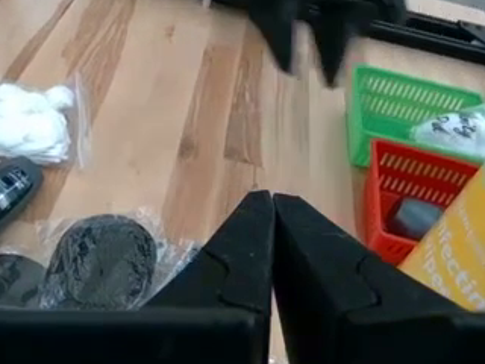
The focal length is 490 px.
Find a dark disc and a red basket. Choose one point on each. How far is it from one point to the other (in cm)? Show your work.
Dark disc: at (105, 257), depth ≈ 36.3 cm
Red basket: at (411, 173), depth ≈ 47.1 cm
Difference across the image ≈ 27.1 cm
Depth difference = 47.1 - 36.3 = 10.8 cm
Distance = √(difference across the image² + depth difference²) = √(27.1² + 10.8²) = 29.2 cm
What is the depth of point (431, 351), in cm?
4.0
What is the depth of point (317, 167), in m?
0.50
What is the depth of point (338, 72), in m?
0.41
